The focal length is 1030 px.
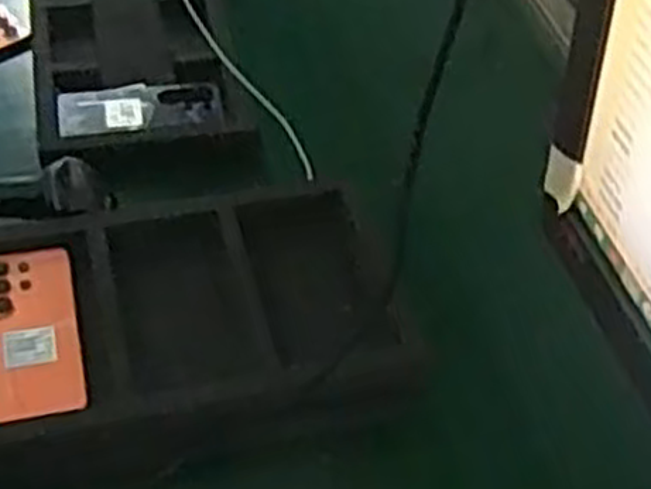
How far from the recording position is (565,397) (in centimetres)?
78.8

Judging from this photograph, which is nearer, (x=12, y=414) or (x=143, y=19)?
(x=12, y=414)

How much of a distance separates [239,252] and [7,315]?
20.2cm

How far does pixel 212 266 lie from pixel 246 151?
15.5cm

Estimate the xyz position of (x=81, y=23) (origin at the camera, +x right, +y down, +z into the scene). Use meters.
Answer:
(-0.276, -0.250, 1.155)

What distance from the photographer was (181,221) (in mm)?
912

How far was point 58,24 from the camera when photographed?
1.151 meters

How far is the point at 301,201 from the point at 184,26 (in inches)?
12.88

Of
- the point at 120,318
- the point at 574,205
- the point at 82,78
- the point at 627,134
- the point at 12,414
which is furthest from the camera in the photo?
the point at 82,78

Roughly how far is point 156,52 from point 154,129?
117 mm

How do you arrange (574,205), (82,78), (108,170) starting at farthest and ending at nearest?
(82,78) > (108,170) > (574,205)

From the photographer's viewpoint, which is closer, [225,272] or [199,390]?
[199,390]

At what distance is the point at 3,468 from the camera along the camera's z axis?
29.61 inches

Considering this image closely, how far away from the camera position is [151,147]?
1010 mm

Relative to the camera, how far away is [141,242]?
2.942ft

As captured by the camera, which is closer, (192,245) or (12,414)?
(12,414)

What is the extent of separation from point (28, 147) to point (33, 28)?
193 mm

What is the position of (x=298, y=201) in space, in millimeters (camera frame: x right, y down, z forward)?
(-25, -39, 934)

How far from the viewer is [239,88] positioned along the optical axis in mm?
1071

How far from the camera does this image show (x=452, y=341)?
2.714ft

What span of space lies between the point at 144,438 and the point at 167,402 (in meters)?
0.033

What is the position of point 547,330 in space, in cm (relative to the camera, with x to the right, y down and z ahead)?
(17.4, 6.7, 81.4)

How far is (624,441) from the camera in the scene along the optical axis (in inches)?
29.91
